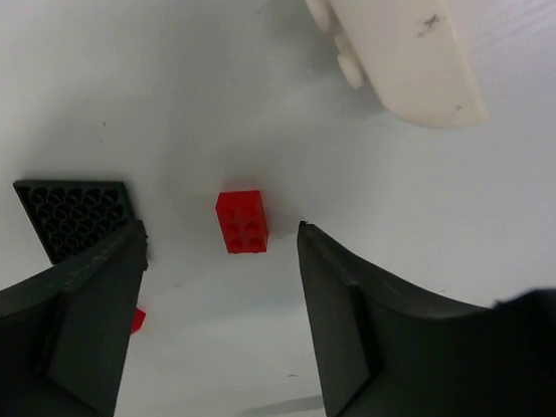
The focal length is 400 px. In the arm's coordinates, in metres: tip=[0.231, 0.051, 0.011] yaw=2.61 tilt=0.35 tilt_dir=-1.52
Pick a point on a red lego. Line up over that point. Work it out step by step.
Red lego: at (242, 221)
Where the gripper would land: (221, 230)
Error right in the picture ≈ 0.008 m
Error up in the picture ≈ 0.004 m
Picture right, in the arm's axes = (cos(yaw), sin(yaw)) = (cos(2.61), sin(2.61)) = (-0.862, 0.507)
Picture up, in the arm's axes = (-sin(yaw), cos(yaw)) = (-0.507, -0.862)
Move = error right × picture right + error up × picture up = 0.008 × (-0.862, 0.507) + 0.004 × (-0.507, -0.862) = (-0.009, 0.001) m
Target = tip + move = (0.231, 0.051) + (-0.009, 0.001) = (0.222, 0.052) m
Distance to move = √((-0.009)² + 0.001²) = 0.009 m
Lined up before moving (within 0.02 m)? 0.009 < 0.02, so yes
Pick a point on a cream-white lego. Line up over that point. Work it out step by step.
Cream-white lego: at (395, 27)
Where the gripper would land: (221, 230)
Error right in the picture ≈ 0.045 m
Error up in the picture ≈ 0.080 m
Picture right, in the arm's axes = (cos(yaw), sin(yaw)) = (cos(2.61), sin(2.61)) = (-0.862, 0.507)
Picture up, in the arm's axes = (-sin(yaw), cos(yaw)) = (-0.507, -0.862)
Move = error right × picture right + error up × picture up = 0.045 × (-0.862, 0.507) + 0.080 × (-0.507, -0.862) = (-0.079, -0.046) m
Target = tip + move = (0.231, 0.051) + (-0.079, -0.046) = (0.152, 0.005) m
Distance to move = √((-0.079)² + (-0.046)²) = 0.091 m
Lined up before moving (within 0.02 m)? 0.091 ≥ 0.02, so no
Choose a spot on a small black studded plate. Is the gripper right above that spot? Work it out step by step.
Small black studded plate: at (73, 218)
Where the gripper would land: (221, 230)
Error right in the picture ≈ -0.067 m
Error up in the picture ≈ -0.007 m (measured parallel to the ground, though from here the point appears above the landing spot)
Picture right, in the arm's axes = (cos(yaw), sin(yaw)) = (cos(2.61), sin(2.61)) = (-0.862, 0.507)
Picture up, in the arm's axes = (-sin(yaw), cos(yaw)) = (-0.507, -0.862)
Move = error right × picture right + error up × picture up = -0.067 × (-0.862, 0.507) + (-0.007) × (-0.507, -0.862) = (0.061, -0.028) m
Target = tip + move = (0.231, 0.051) + (0.061, -0.028) = (0.292, 0.023) m
Distance to move = √(0.061² + (-0.028)²) = 0.067 m
Lined up (within 0.02 m)? 0.067 ≥ 0.02, so no
